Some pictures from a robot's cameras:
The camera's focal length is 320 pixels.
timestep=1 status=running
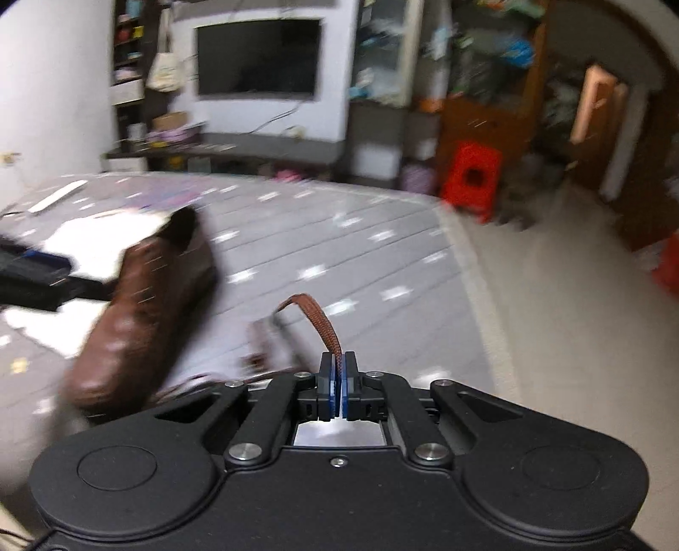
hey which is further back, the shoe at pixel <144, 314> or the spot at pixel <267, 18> spot at pixel <267, 18>
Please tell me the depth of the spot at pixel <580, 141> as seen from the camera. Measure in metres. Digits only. 3.14
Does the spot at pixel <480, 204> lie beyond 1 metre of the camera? Yes
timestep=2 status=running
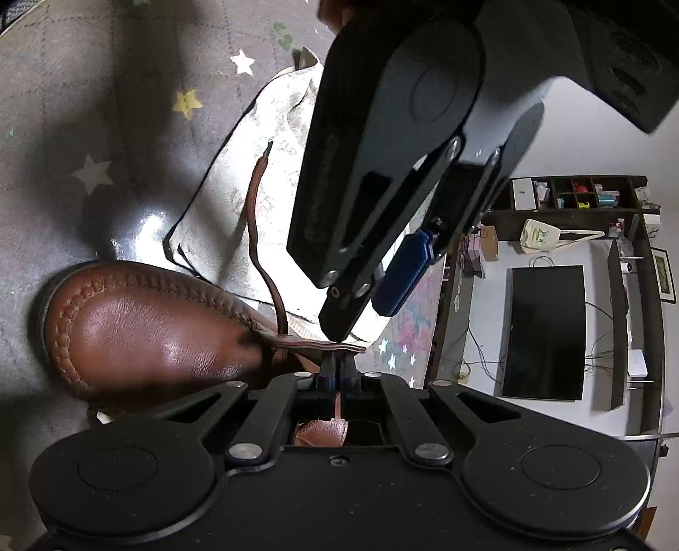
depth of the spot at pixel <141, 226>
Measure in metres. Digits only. 0.15
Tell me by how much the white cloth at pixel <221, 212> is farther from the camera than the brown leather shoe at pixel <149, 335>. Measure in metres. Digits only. 0.08
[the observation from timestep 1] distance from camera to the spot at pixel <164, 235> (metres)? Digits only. 0.32
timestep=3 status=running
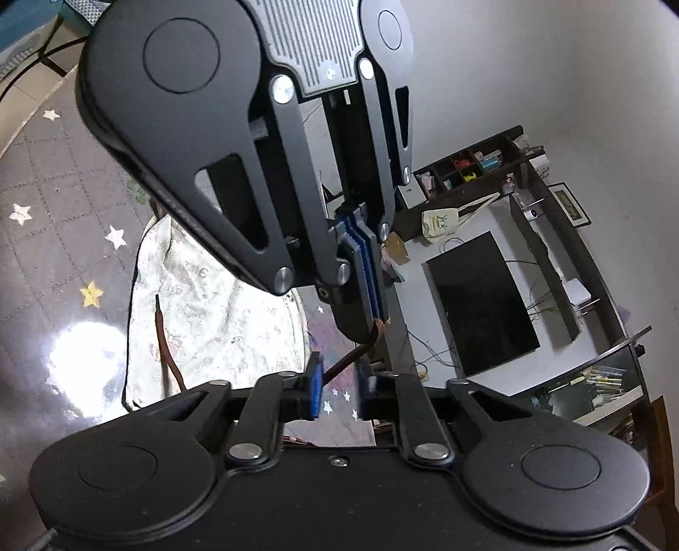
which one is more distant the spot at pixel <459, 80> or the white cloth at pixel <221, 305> spot at pixel <459, 80>
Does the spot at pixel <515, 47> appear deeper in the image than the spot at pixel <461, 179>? No
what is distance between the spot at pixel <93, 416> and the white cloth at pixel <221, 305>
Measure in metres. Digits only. 0.20
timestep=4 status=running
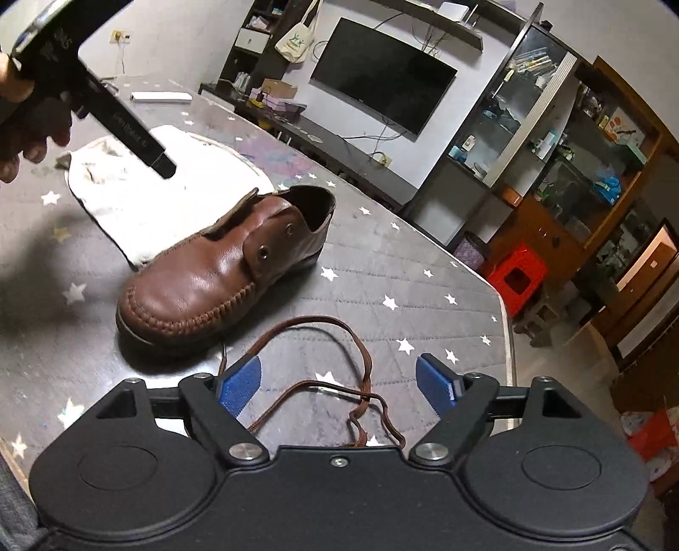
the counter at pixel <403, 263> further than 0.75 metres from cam No
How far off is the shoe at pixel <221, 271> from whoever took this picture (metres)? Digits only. 0.22
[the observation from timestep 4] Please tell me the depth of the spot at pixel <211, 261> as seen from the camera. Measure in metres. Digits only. 0.22
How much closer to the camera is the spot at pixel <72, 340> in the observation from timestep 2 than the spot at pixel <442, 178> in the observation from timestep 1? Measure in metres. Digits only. 1.97
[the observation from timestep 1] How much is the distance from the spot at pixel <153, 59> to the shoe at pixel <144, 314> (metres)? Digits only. 2.64
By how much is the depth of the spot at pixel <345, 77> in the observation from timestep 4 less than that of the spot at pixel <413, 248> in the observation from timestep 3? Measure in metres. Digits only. 0.65
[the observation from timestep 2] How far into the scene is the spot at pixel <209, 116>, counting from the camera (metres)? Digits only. 0.18
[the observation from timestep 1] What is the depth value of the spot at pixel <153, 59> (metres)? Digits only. 1.68
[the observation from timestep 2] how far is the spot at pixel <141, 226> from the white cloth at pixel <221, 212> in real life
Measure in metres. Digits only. 0.06
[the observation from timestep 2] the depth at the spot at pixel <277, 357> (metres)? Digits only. 0.15
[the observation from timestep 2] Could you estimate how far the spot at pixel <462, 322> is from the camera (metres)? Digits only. 2.17
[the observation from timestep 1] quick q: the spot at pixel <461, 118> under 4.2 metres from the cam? Yes
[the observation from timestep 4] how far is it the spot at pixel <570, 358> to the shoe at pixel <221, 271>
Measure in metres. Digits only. 3.06
